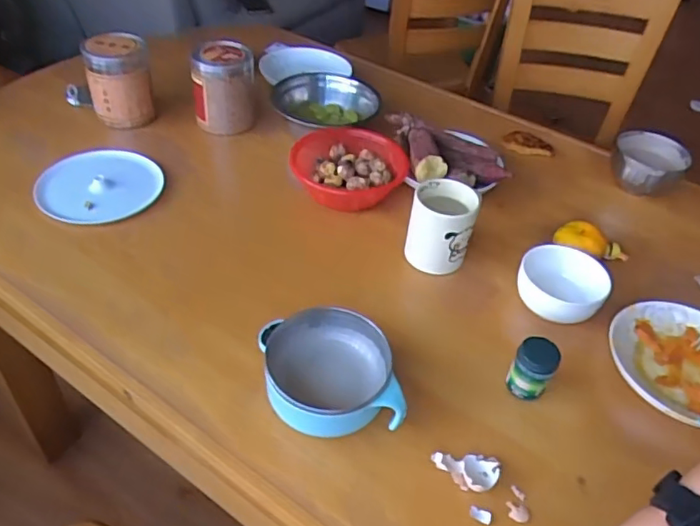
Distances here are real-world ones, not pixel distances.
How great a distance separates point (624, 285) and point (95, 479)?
1176mm

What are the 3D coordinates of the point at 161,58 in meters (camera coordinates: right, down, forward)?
(-0.377, -0.408, 1.142)

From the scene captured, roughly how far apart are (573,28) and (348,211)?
1.232 meters

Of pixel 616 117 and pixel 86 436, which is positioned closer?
pixel 86 436

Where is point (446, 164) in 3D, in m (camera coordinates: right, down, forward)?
(0.145, -0.147, 0.859)

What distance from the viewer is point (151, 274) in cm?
71.8

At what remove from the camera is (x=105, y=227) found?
30.55 inches

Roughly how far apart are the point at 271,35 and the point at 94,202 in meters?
0.666

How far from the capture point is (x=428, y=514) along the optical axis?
0.531 m

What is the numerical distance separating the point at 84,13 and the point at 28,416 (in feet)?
4.381

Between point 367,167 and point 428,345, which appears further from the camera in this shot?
point 367,167

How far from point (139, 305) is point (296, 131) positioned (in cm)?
41.4

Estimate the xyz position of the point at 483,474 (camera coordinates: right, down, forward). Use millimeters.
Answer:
(129, 204, 555)

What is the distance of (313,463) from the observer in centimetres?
55.8

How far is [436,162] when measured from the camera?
2.814 ft

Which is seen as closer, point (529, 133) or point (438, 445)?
point (438, 445)

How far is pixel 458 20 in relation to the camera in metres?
1.916

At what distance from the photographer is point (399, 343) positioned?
0.684 metres

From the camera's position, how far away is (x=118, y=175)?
84.7cm

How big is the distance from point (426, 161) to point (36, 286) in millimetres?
547

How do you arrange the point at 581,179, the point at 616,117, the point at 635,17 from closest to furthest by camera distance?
the point at 581,179
the point at 635,17
the point at 616,117

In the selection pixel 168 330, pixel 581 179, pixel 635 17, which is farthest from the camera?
pixel 635 17

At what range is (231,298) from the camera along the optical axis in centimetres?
71.6
